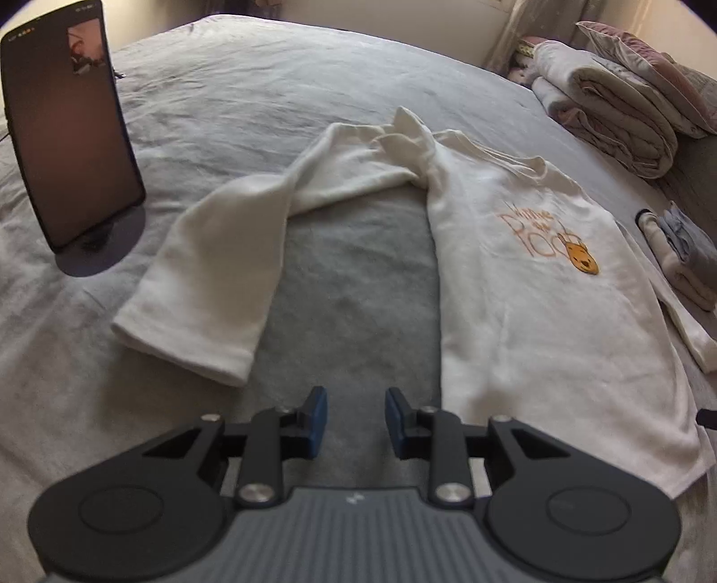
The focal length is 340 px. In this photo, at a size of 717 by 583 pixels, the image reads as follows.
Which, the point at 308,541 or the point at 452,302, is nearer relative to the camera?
the point at 308,541

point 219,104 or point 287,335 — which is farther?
point 219,104

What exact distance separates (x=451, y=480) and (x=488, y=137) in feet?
1.835

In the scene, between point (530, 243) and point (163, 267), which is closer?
point (163, 267)

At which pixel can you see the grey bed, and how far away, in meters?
(251, 90), 0.402 meters

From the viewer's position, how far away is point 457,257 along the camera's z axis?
0.802ft

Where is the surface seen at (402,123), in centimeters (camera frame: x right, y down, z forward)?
(5.5, -22.1, 33.6)

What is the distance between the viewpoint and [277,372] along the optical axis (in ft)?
0.559

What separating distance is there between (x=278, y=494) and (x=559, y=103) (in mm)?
1205

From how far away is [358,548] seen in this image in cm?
4.6

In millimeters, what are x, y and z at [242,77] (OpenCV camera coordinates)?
(-190, -405, 439)

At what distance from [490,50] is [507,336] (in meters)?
2.505

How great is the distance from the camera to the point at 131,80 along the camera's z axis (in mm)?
416

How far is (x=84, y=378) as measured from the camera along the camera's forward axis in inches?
5.52

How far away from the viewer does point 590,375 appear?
0.212 meters

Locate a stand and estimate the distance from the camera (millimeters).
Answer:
(112, 248), 200 millimeters

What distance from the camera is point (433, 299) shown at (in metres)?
0.225

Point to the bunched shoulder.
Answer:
[403,139]

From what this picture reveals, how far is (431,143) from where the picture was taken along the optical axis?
31.9cm

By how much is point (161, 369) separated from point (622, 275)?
0.460 meters
